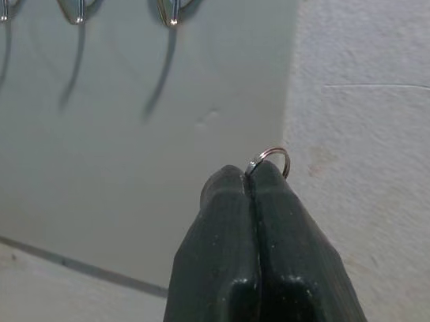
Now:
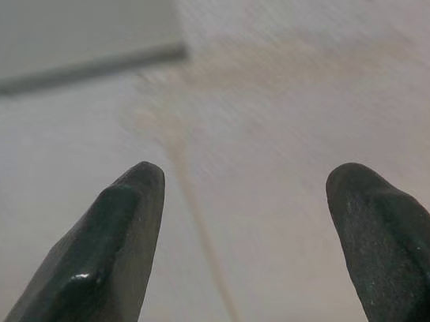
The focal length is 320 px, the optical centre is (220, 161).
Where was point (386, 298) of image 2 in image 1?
on the gripper
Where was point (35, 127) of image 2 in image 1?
[83, 297]
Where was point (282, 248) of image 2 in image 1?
out of view
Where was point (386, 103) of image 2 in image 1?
out of view
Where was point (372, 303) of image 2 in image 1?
on the gripper
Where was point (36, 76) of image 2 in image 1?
[108, 264]
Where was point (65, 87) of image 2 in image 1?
[130, 285]
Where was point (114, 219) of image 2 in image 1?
on the gripper
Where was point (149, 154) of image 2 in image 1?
out of view
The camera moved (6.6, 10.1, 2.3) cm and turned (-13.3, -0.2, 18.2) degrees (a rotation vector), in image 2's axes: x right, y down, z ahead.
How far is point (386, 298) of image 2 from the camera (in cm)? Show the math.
Match in image 1: it moves with the camera, so can't triangulate
Depth ≈ 6.8 cm
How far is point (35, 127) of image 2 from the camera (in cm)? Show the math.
Match in image 1: (83, 297)
Lens distortion: small
Without the rotation = (83, 297) rotated by (13.3, 0.2, -18.2) degrees = (129, 249)
Disparity in y = 249 − 127 = 122 px
Pixels from centre = 249 − 161 = 88 px
Depth = (focal length × move down − pixels from centre × move ahead) / disparity = (320 × 10.1 − 88 × 2.3) / 122 = (3232 − 202.4) / 122 = 3029.6 / 122 = 24.8 cm
